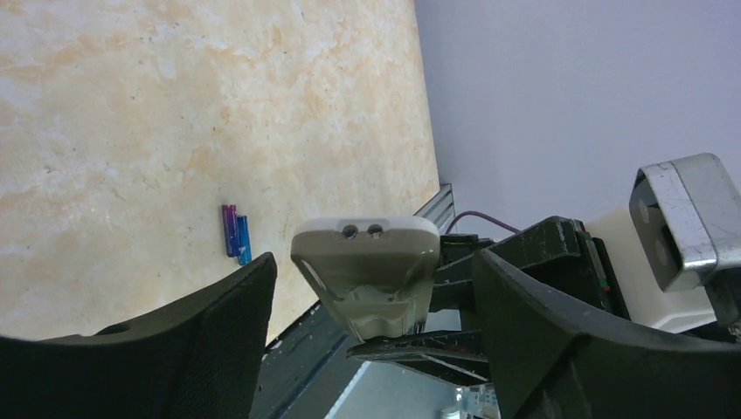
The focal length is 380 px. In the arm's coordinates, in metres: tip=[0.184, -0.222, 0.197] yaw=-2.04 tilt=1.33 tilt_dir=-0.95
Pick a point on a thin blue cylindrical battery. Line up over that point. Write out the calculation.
Thin blue cylindrical battery: pixel (227, 209)
Spot straight below the gripper: (119, 263)
Error right in the image ≈ 0.074 m
Error up in the image ≈ 0.046 m
Image right, in the arm's axes = (cos(yaw), sin(yaw)) = (cos(-2.04), sin(-2.04)) = (-0.452, -0.892)
Image up, in the arm's axes = (-sin(yaw), cos(yaw)) = (0.892, -0.452)
Move = error right · image right + error up · image up = 0.074 · (-0.452, -0.892) + 0.046 · (0.892, -0.452) = (0.008, -0.087) m
New position = tip + move = (0.184, -0.222) + (0.008, -0.087) = (0.192, -0.309) m
Length of the move = √(0.008² + (-0.087)²) = 0.087 m
Lined up before moving (within 0.02 m)? 0.087 ≥ 0.02, so no
